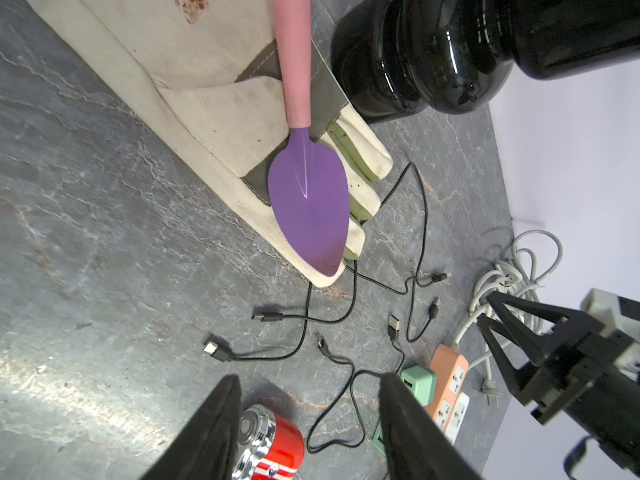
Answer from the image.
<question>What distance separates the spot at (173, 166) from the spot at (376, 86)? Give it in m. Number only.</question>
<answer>0.160</answer>
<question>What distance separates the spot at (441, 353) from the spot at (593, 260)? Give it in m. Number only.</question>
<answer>0.395</answer>
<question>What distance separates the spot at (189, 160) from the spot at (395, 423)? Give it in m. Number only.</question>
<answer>0.172</answer>
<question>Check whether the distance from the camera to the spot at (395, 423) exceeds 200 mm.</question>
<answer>nope</answer>
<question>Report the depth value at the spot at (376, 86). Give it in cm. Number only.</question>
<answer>21.1</answer>
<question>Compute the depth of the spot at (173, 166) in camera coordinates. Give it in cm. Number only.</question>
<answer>16.6</answer>
